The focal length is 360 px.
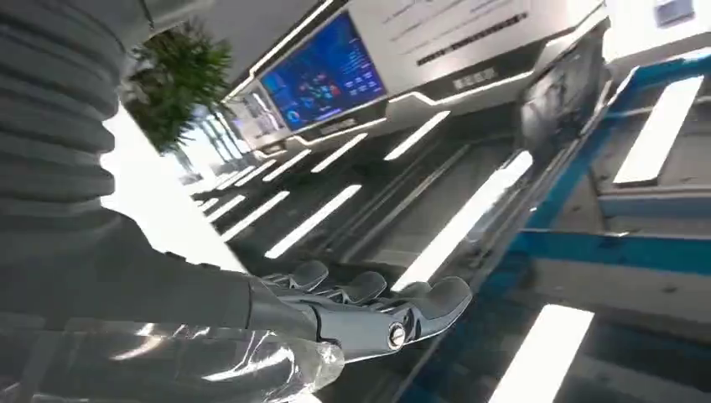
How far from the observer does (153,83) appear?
257.4 centimetres
